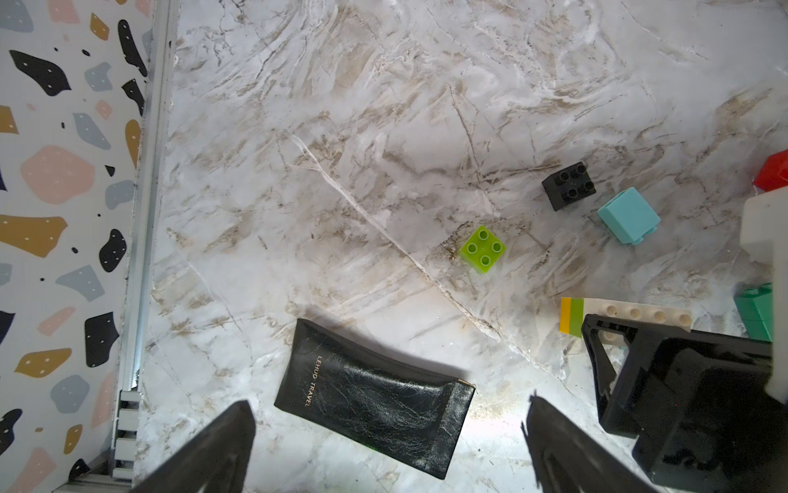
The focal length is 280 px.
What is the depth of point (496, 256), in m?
0.26
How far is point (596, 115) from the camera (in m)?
0.28
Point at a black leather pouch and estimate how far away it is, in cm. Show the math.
Position in the image: (395, 406)
Endpoints: (288, 366), (459, 433)
Size in pixels = sqrt((459 - 288)**2 + (433 - 366)**2) = 184 px
True size ~ 16.9 cm
Distance from the camera = focal length * true size / size in pixels = 280 * 16.9 / 184 = 25.7 cm
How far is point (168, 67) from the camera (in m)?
0.33
